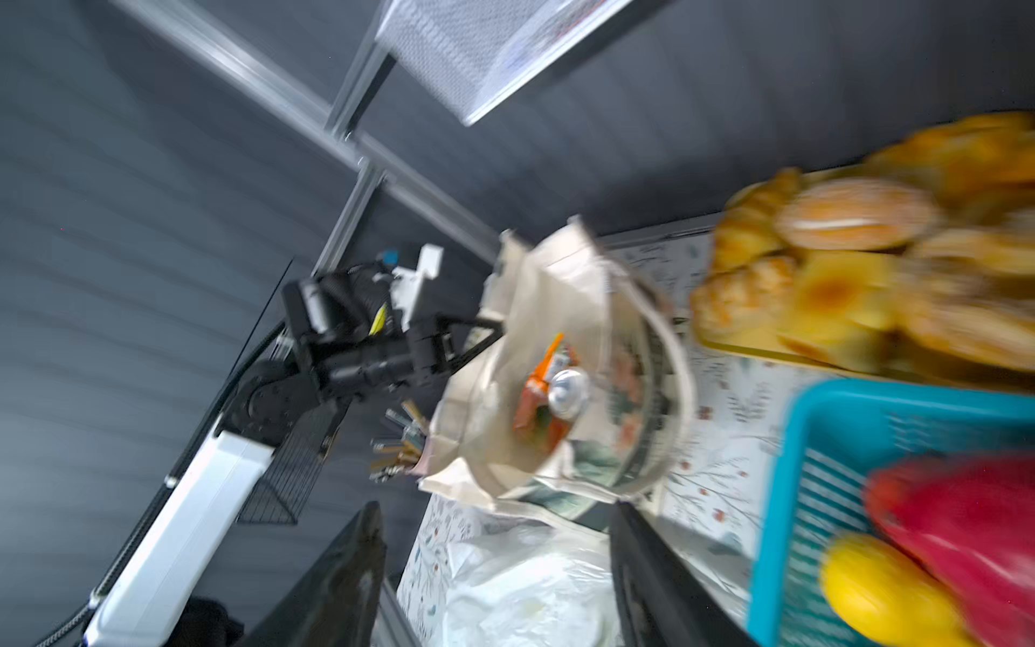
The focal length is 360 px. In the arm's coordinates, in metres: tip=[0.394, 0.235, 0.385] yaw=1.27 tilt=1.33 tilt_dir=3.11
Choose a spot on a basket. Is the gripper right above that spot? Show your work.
Basket: at (857, 423)
Going straight down, the gripper lands at: (829, 612)
Gap right in the picture ≈ 0.076 m
Gap up in the picture ≈ 0.098 m
Picture right, in the arm's axes = (cos(yaw), sin(yaw)) = (cos(1.27), sin(1.27)) = (0.296, 0.955)
Picture up, in the arm's axes = (-sin(yaw), cos(yaw)) = (-0.955, 0.296)
Move = gap right · picture right + gap up · picture up = 0.076 · (0.296, 0.955) + 0.098 · (-0.955, 0.296) = (-0.071, 0.102) m
New position = tip + move = (0.394, 0.235) + (-0.071, 0.102) = (0.323, 0.337) m
Length of the move = √((-0.071)² + 0.102²) = 0.124 m
Lined up (within 0.02 m)? 0.124 ≥ 0.02, so no
